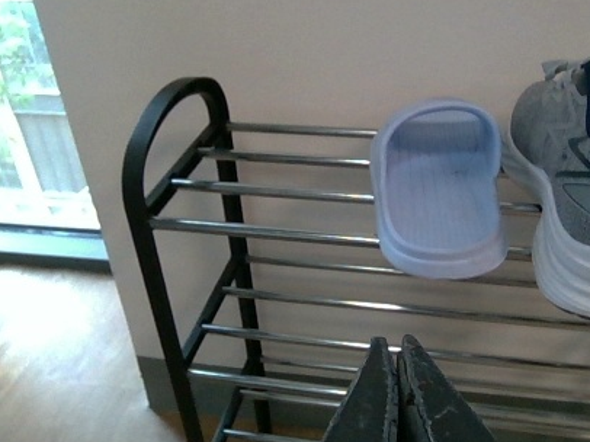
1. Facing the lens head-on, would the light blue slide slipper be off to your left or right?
left
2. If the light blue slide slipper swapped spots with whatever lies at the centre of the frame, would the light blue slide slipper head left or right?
left
